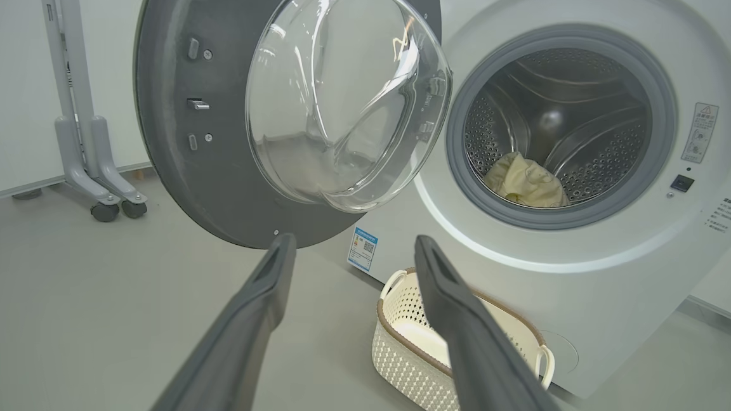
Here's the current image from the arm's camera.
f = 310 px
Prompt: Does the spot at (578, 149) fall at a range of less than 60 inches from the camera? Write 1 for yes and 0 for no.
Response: 1

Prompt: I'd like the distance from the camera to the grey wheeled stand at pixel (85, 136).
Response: 30.3 inches.

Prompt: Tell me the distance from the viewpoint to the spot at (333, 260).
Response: 33.4 inches.

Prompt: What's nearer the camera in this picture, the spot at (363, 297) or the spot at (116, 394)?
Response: The spot at (116, 394).

